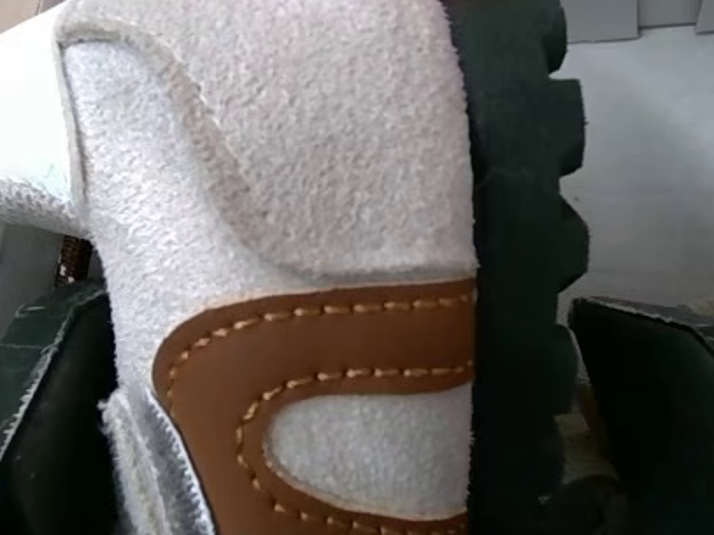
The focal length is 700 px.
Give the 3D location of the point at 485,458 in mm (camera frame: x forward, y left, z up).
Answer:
(69, -13, -19)

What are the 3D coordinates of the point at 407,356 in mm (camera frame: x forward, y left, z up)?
(61, -4, -8)

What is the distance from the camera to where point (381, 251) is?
61 mm

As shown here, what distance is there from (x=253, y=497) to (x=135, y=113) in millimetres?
36

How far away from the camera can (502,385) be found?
68mm

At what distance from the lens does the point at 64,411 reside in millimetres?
66

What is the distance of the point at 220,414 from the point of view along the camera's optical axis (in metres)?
0.06

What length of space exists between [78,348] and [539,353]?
0.05 metres

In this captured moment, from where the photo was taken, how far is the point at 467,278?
0.203 feet

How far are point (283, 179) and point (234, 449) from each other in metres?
0.02

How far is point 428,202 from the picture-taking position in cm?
6.1

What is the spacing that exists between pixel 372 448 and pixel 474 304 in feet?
0.06

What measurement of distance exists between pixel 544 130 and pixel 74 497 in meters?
0.06

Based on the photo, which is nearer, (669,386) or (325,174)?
(325,174)

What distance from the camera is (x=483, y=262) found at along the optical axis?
0.07 metres

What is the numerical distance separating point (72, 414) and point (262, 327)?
0.080 feet

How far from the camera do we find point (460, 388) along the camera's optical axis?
0.06 metres

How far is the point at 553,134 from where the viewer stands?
0.220ft

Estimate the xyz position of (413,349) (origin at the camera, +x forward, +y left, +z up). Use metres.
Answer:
(0.061, -0.005, -0.007)
